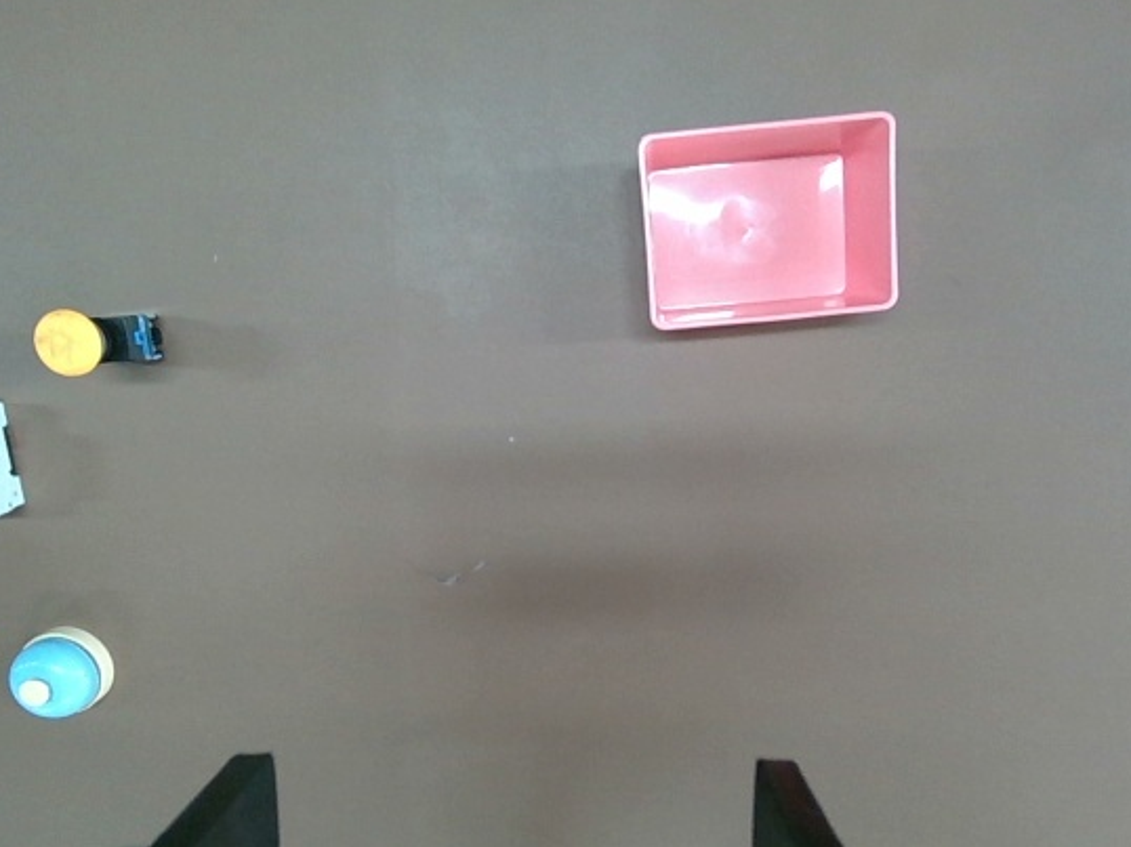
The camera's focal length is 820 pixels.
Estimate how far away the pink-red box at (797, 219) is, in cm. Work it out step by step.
Physical size ~ 15.1 cm
Edges: (644, 233), (895, 211)
Apparent size = sqrt((895 - 644)**2 + (233 - 211)**2) = 252 px
Distance from the camera = focal length * physical size / apparent size = 820 * 15.1 / 252 = 49.1 cm
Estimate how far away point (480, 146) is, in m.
0.52
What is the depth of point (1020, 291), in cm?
54.0
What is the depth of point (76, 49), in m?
0.51
